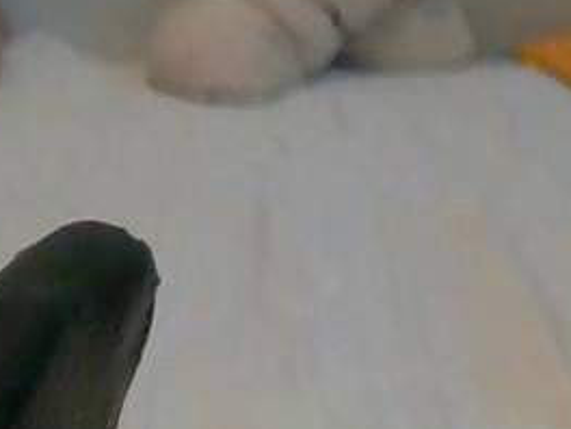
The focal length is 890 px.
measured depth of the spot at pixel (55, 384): 3 in
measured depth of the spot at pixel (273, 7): 42 in
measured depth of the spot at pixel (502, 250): 27 in
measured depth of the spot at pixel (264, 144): 35 in
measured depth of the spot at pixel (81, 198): 30 in
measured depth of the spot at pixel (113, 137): 36 in
